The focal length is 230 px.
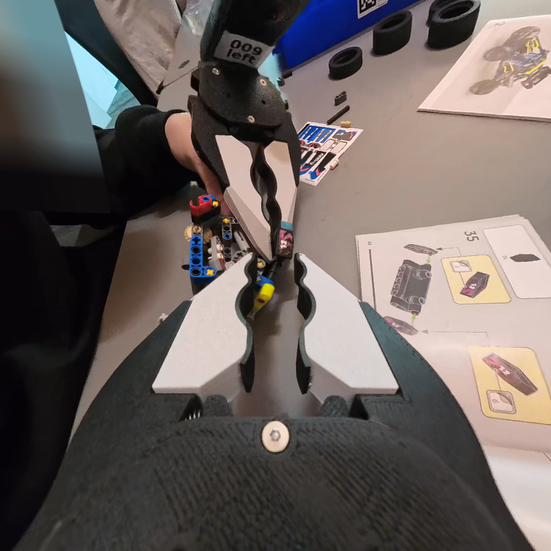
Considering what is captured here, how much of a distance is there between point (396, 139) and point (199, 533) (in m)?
0.286

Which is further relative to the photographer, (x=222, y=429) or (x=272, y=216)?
(x=272, y=216)

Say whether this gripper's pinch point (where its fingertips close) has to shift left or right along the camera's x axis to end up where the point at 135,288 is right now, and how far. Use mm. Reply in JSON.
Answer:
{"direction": "left", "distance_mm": 163}

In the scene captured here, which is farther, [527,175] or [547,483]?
[527,175]

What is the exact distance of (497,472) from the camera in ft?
0.339

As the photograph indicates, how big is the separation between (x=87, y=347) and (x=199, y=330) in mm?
251

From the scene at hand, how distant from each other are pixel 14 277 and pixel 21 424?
0.435 feet

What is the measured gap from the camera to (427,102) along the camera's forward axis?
0.749 feet

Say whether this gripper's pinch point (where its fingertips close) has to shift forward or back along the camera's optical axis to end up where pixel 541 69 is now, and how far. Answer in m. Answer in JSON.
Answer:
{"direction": "forward", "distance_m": 0.043}

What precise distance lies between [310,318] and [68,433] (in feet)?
0.916

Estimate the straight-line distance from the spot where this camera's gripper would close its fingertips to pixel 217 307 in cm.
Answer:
7.2

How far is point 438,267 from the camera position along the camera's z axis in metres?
0.153

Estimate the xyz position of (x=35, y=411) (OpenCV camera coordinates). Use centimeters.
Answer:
(-21.4, 12.2, 20.6)

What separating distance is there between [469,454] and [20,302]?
33.5 centimetres

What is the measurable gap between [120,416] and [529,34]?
0.407 m

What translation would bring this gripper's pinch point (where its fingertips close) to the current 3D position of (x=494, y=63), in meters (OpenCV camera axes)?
(0.205, -0.185, 0.065)

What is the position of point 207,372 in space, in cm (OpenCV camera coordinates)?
(-2.0, 2.8, 6.7)

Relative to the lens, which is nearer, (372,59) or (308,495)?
(308,495)

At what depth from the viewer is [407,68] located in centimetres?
26.5

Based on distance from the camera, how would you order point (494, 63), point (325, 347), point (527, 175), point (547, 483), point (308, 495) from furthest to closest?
point (494, 63)
point (527, 175)
point (547, 483)
point (325, 347)
point (308, 495)

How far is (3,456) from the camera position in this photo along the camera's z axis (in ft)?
0.615

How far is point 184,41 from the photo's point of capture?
0.717m

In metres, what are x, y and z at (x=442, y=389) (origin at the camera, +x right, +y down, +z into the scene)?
(0.045, 0.031, 0.063)

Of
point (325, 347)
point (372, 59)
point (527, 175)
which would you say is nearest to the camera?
point (325, 347)

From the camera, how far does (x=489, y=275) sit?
13.8cm

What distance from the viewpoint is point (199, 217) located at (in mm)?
165

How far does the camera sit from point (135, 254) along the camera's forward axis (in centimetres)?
30.0
